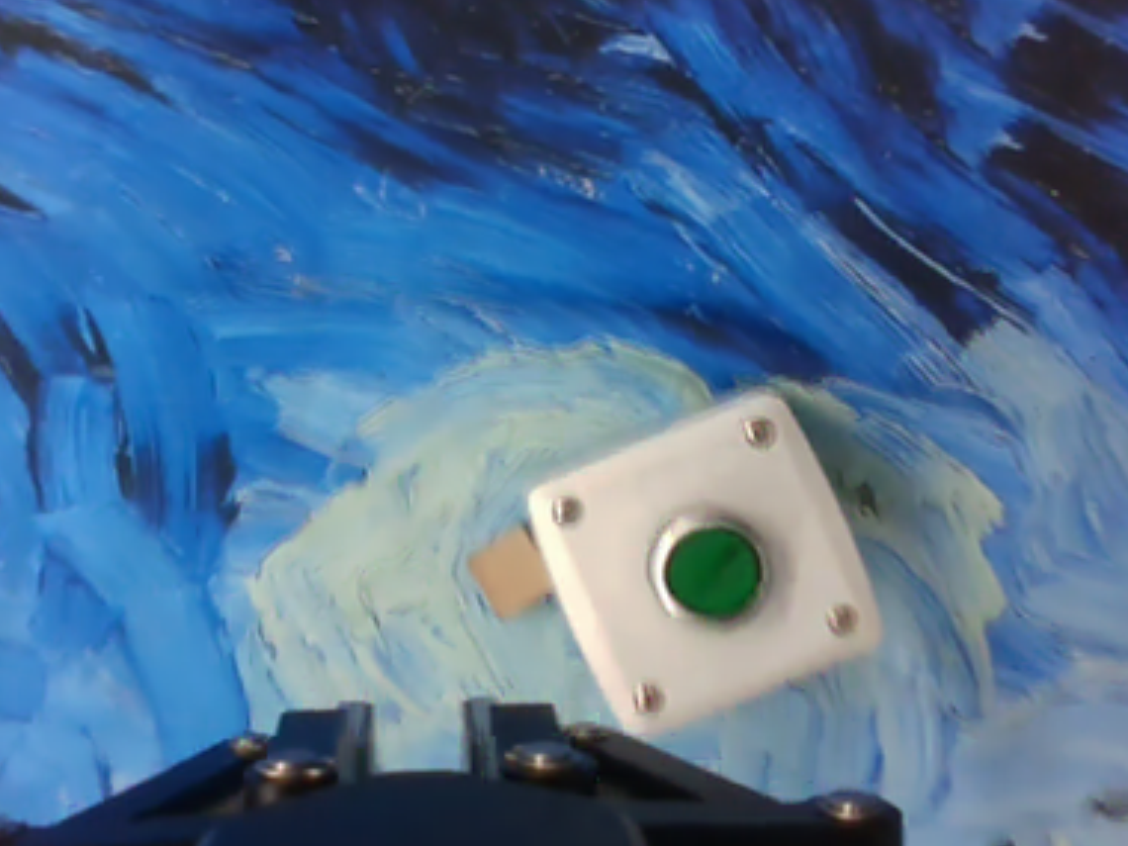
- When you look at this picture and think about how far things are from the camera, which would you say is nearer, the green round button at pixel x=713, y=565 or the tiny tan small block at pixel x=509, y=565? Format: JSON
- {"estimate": "green round button"}
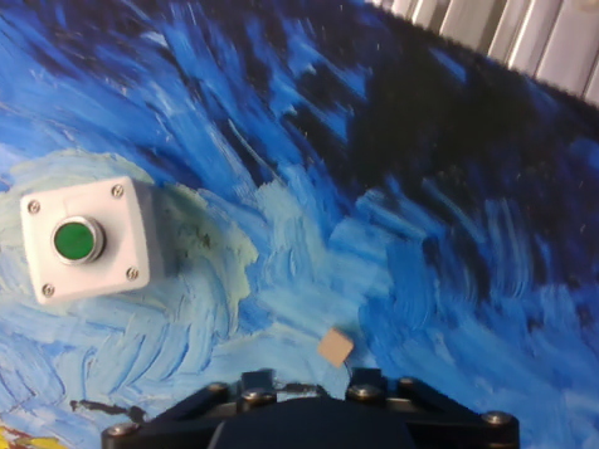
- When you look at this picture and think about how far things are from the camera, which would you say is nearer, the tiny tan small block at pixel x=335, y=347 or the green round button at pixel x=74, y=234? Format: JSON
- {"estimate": "green round button"}
